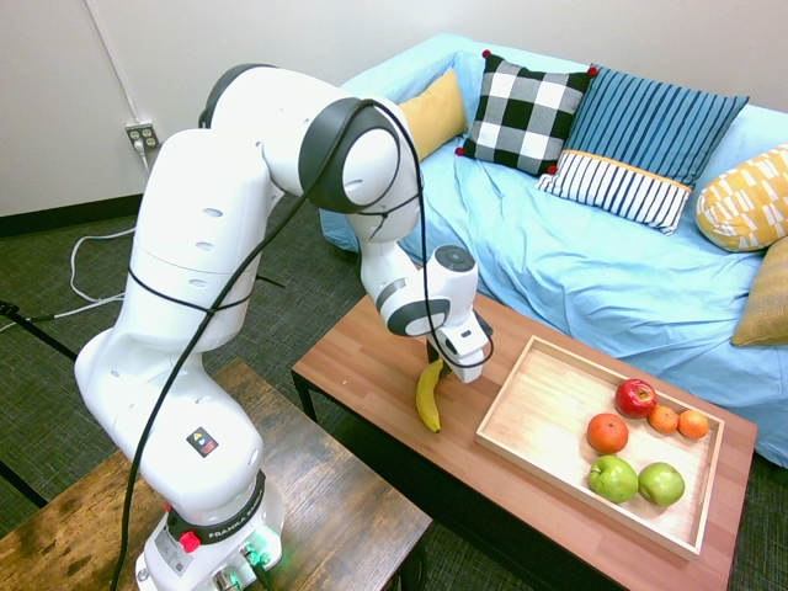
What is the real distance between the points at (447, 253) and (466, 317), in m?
0.14
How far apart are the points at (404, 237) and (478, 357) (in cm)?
37.3
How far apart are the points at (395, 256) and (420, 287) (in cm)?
8.4
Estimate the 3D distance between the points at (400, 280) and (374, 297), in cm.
5.6
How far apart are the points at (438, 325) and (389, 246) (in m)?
0.23
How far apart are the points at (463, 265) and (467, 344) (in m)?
0.16
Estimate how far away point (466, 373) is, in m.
0.92
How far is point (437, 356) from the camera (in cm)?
106.4
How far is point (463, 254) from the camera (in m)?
0.82
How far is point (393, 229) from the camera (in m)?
0.61
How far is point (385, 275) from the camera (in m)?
0.83
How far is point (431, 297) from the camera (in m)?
0.80
